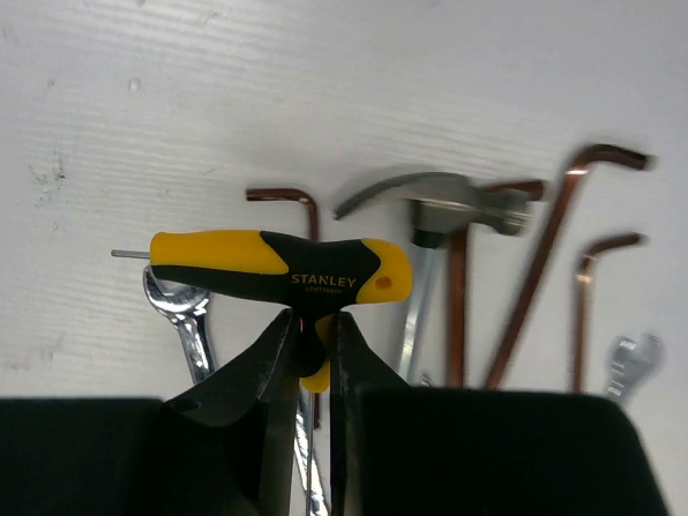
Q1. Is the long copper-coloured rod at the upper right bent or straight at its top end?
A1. Bent

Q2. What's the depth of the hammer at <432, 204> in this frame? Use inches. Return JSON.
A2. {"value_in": 7.3}

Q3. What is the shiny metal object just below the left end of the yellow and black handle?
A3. It is a silver wrench.

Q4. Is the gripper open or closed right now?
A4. Closed on a tool's handle

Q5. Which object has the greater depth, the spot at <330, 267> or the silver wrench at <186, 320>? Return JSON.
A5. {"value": "silver wrench at <186, 320>"}

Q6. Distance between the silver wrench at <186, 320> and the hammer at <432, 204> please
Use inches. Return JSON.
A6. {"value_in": 4.7}

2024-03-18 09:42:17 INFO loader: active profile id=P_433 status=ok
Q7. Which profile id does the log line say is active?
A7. The active profile id is P_433.

